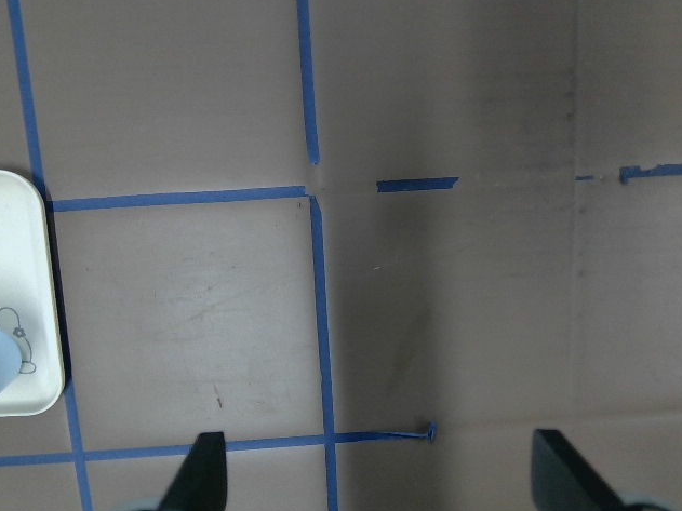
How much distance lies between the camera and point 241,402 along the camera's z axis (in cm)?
47.8

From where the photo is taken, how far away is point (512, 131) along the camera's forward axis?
44.6cm

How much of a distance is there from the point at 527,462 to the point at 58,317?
1.550 feet

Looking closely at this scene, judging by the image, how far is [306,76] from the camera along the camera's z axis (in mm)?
433

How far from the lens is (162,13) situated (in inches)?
16.57

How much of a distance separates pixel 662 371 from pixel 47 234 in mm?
592

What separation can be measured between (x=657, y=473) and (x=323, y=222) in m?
0.427

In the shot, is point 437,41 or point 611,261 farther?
point 611,261

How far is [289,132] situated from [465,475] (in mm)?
375

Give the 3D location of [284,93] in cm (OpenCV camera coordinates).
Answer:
(-4.9, -14.1, 43.4)

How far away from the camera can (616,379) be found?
488 mm

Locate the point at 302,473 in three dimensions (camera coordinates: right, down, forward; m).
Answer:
(-0.038, 0.215, 0.492)

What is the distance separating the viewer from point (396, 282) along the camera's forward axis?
1.524 feet

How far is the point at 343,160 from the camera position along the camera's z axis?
445mm

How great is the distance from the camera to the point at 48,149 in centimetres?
43.6

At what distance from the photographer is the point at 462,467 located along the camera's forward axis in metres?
0.497

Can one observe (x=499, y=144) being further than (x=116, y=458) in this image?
No

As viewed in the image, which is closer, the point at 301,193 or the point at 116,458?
the point at 301,193

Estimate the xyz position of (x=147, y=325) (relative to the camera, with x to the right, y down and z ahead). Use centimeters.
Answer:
(-17.9, 6.5, 46.3)

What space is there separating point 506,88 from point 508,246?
0.142 meters

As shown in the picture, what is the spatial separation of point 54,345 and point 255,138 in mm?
262
